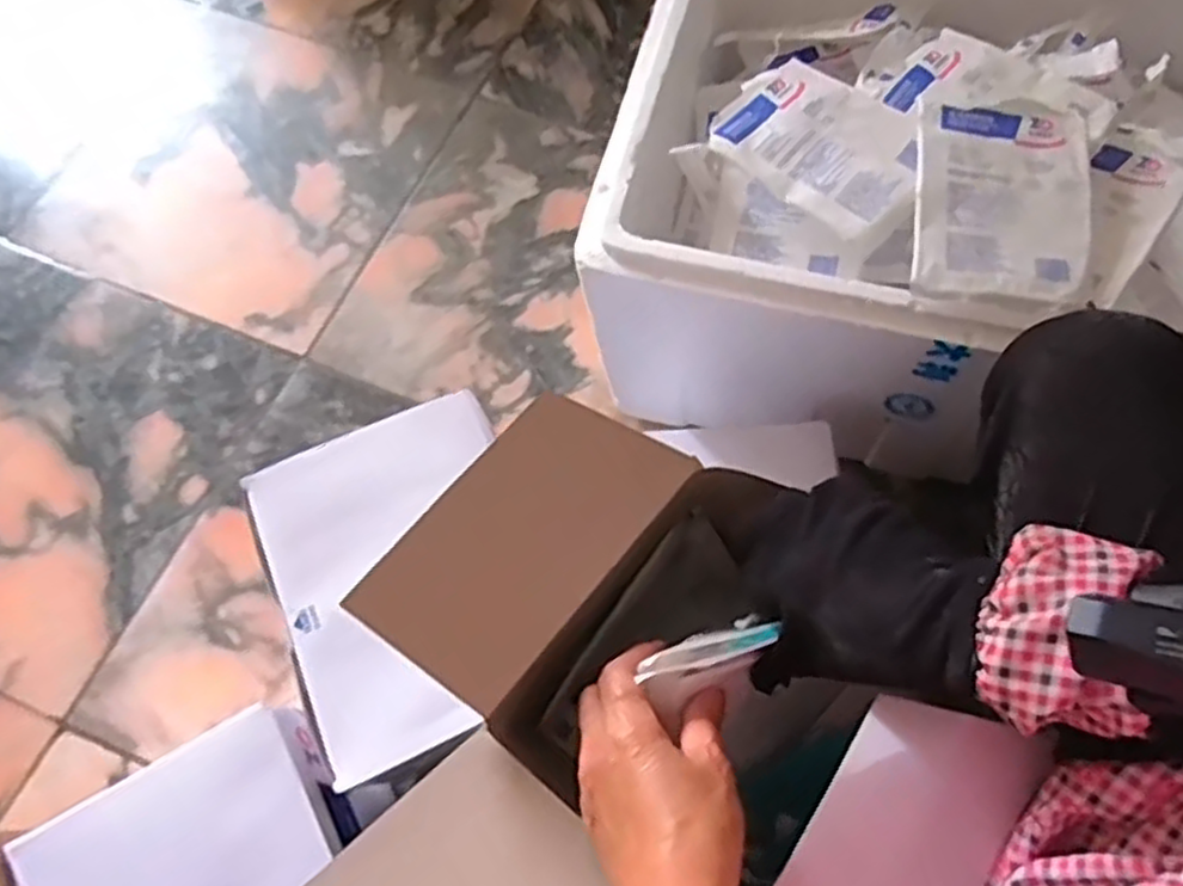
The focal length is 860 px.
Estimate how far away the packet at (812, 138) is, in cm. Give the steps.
Opposite edges: (743, 87), (913, 200)
Physical span ≈ 16.3 cm
Apparent span = √((913 - 743)² + (200 - 87)²) = 204 px
Distance = focal length × physical span / apparent span = 860 × 16.3 / 204 = 68.7 cm
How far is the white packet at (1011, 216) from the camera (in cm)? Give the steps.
Opposite edges: (1000, 109), (1000, 298)
Physical span ≈ 14.2 cm
Apparent span = 298 - 109 = 189 px
Distance = focal length × physical span / apparent span = 860 × 14.2 / 189 = 64.6 cm
